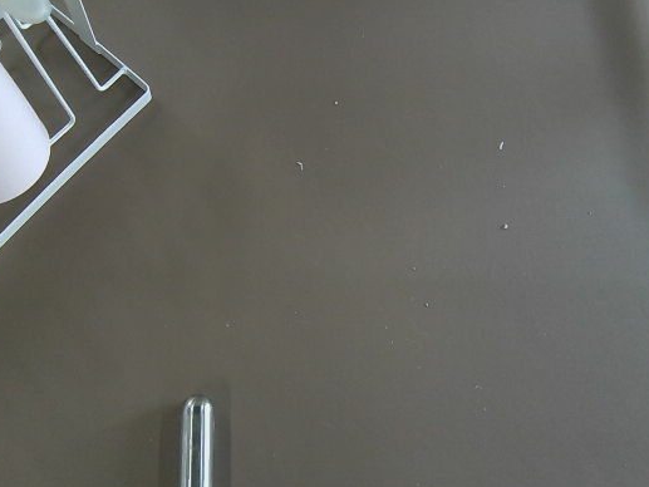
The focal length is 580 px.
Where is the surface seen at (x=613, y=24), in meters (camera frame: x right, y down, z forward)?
(0.272, -0.207, 0.558)

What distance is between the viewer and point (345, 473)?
0.43 meters

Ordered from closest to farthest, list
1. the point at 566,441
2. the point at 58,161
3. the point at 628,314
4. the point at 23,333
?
the point at 23,333
the point at 58,161
the point at 566,441
the point at 628,314

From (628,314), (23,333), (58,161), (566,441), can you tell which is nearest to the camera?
(23,333)

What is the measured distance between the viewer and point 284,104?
477 millimetres

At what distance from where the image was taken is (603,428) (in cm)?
47.1

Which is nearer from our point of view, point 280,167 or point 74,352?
point 74,352

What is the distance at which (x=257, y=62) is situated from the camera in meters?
0.48

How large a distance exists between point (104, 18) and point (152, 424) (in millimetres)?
318

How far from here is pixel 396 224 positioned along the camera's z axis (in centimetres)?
47.4

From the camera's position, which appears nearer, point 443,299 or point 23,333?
point 23,333

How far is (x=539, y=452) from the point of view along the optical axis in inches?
18.01

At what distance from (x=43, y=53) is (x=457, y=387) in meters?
0.41

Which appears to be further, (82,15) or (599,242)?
(599,242)

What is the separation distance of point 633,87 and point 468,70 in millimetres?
161

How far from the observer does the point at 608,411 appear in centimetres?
47.6

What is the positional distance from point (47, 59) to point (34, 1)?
172 millimetres

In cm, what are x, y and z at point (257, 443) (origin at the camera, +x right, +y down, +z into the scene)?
(-4.8, 14.4, 41.8)

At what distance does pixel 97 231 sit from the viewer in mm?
427

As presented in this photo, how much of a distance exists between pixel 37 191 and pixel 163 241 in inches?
3.88

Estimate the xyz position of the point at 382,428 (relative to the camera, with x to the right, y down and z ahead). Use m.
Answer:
(0.043, 0.138, 0.438)

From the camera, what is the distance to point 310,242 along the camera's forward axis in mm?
457

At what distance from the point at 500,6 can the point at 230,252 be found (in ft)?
1.10
